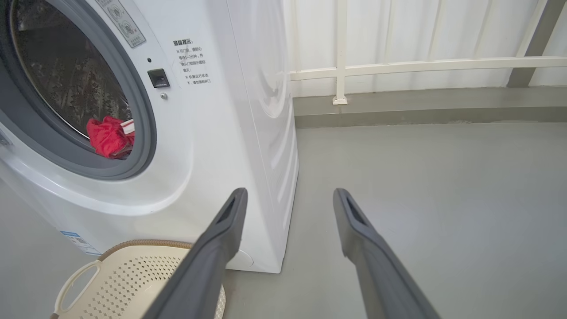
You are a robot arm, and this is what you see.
the low kerb at pixel (421, 113) distance from lens	97.0 cm
camera depth of the door latch socket at pixel (158, 78)	26.4 cm
the white railing at pixel (398, 66) → the low kerb at pixel (421, 113) length	24.6 cm
the surface at (427, 278) camera range	47.2 cm
estimated depth of the white railing at pixel (398, 66)	100.2 cm
